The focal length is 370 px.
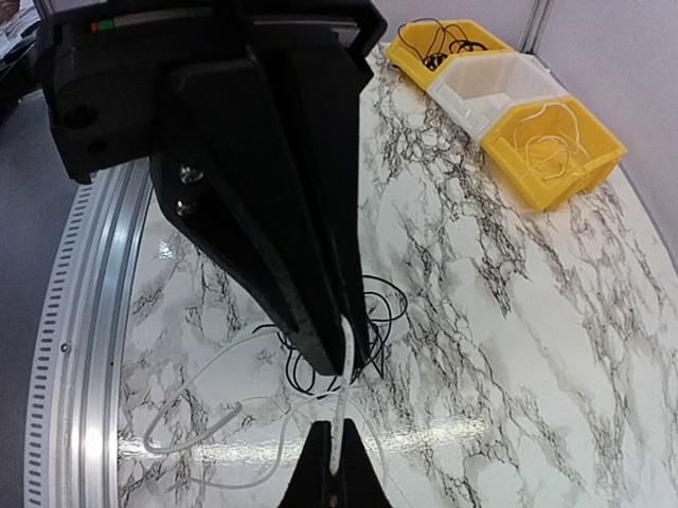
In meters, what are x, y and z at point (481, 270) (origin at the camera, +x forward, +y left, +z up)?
(0.362, -0.159, -0.020)

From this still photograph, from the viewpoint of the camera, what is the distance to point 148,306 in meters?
0.339

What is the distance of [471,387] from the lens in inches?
11.76

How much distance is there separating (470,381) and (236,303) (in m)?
0.232

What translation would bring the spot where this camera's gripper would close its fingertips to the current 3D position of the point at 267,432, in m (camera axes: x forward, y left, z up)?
(0.187, 0.054, -0.101)

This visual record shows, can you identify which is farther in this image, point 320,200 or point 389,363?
point 389,363

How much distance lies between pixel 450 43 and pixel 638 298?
0.486 m

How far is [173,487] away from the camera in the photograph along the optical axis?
24.9cm

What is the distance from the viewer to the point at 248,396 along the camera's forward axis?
297 millimetres

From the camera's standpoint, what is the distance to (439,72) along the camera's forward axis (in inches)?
18.30

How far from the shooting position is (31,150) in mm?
484

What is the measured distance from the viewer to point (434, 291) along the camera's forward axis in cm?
35.0

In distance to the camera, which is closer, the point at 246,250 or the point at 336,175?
the point at 336,175

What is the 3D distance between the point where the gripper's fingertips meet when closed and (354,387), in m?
0.219

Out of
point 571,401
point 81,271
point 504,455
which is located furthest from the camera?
point 81,271

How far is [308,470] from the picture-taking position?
0.068 metres

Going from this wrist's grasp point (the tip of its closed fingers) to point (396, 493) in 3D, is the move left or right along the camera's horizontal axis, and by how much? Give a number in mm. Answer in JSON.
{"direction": "right", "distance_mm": 53}

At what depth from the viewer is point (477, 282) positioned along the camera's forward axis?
355 millimetres

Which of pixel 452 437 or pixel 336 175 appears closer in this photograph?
pixel 336 175

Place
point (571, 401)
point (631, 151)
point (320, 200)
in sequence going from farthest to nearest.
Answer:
point (631, 151) > point (571, 401) > point (320, 200)

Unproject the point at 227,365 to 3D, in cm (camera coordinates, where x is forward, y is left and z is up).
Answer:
(31.1, 9.3, -10.3)

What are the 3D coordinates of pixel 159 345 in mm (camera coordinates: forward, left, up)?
(318, 165, -91)

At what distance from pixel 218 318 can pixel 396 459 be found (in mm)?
207

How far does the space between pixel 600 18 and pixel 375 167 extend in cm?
54.0

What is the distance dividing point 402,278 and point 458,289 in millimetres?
59

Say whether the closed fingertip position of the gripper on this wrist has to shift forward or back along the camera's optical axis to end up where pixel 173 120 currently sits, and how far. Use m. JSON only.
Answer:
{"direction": "back", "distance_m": 0.024}

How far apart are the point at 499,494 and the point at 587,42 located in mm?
740
